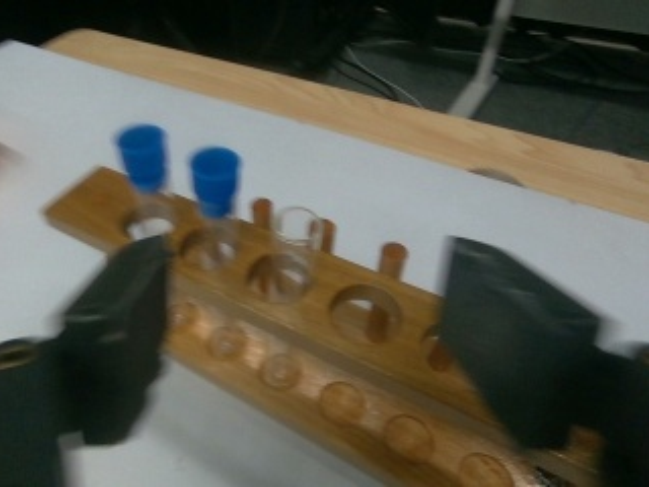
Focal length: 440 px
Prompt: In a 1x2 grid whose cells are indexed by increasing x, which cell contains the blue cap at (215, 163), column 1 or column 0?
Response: column 0

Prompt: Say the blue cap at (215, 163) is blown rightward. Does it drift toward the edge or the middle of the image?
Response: the middle

